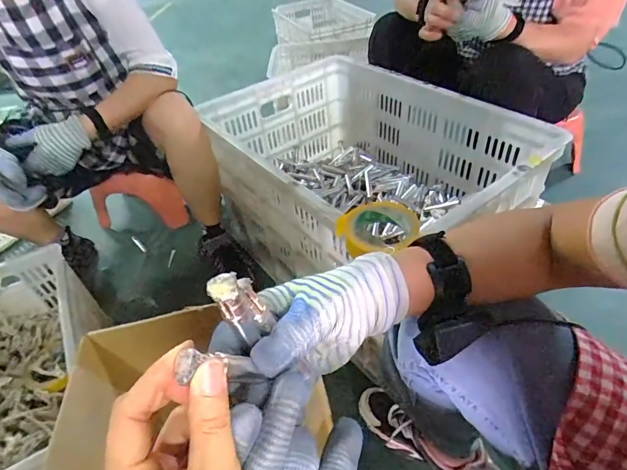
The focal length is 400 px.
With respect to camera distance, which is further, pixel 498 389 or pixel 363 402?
pixel 363 402

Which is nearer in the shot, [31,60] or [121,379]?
[121,379]

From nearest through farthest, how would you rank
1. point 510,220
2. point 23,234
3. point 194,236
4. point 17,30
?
point 510,220
point 17,30
point 23,234
point 194,236

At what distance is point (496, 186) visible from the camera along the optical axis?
62.4cm

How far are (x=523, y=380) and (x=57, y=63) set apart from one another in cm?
98.0

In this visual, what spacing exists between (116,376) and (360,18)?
166.4 cm

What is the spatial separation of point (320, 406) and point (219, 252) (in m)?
0.725

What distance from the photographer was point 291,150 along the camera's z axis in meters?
1.142

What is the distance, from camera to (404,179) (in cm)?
104.3

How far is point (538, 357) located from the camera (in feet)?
1.193

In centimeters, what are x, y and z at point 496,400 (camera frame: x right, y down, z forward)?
(17.8, 16.1, 38.5)

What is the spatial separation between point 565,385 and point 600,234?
0.474 ft

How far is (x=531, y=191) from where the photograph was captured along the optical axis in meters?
0.757

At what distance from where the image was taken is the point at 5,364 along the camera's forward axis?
0.773 meters

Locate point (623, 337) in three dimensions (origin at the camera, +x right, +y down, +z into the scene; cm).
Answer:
(64.0, 21.0, 81.6)

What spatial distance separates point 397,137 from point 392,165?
0.076m

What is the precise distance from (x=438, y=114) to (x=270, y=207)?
1.430 feet

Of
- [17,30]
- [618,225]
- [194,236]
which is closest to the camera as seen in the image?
[618,225]

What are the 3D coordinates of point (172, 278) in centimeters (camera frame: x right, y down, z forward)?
(-38.4, 11.8, 107.4)

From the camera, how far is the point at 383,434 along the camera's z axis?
71.8 cm

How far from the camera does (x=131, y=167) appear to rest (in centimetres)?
103.9

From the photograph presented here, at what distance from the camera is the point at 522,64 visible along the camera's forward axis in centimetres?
81.6
